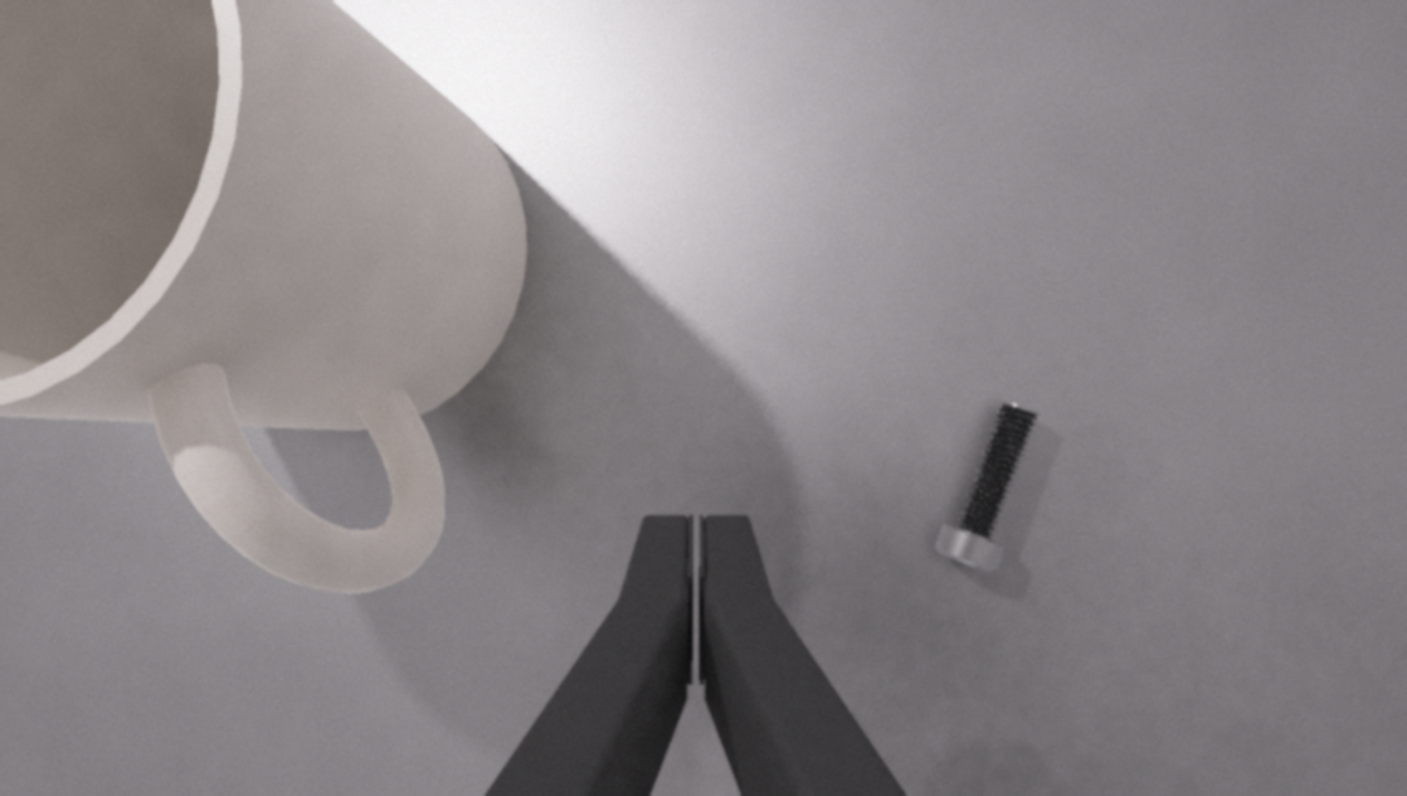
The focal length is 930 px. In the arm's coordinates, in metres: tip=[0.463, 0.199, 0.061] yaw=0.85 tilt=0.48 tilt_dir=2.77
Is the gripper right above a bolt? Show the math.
Bolt: pixel (989, 491)
Going straight down, the gripper lands at: (749, 530)
Offset right in the image: about 0.048 m
Offset up in the image: about 0.009 m
Image right, in the arm's axes = (cos(yaw), sin(yaw)) = (cos(0.85), sin(0.85)) = (0.660, 0.751)
Image up, in the arm's axes = (-sin(yaw), cos(yaw)) = (-0.751, 0.660)
Move = offset right * image right + offset up * image up = 0.048 * (0.660, 0.751) + 0.009 * (-0.751, 0.660) = (0.025, 0.042) m
New position = tip + move = (0.463, 0.199) + (0.025, 0.042) = (0.488, 0.241) m
Length of the move = sqrt(0.025^2 + 0.042^2) = 0.049 m
Lined up (within 0.02 m)? 0.049 >= 0.02, so no
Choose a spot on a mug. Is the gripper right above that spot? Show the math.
Mug: pixel (274, 259)
Going straight down, the gripper lands at: (749, 530)
Offset right in the image: about -0.055 m
Offset up in the image: about 0.043 m
Image right, in the arm's axes = (cos(yaw), sin(yaw)) = (cos(0.85), sin(0.85)) = (0.660, 0.751)
Image up, in the arm's axes = (-sin(yaw), cos(yaw)) = (-0.751, 0.660)
Move = offset right * image right + offset up * image up = -0.055 * (0.660, 0.751) + 0.043 * (-0.751, 0.660) = (-0.069, -0.013) m
New position = tip + move = (0.463, 0.199) + (-0.069, -0.013) = (0.394, 0.186) m
Length of the move = sqrt((-0.069)^2 + (-0.013)^2) = 0.070 m
Lined up (within 0.02 m)? 0.070 >= 0.02, so no
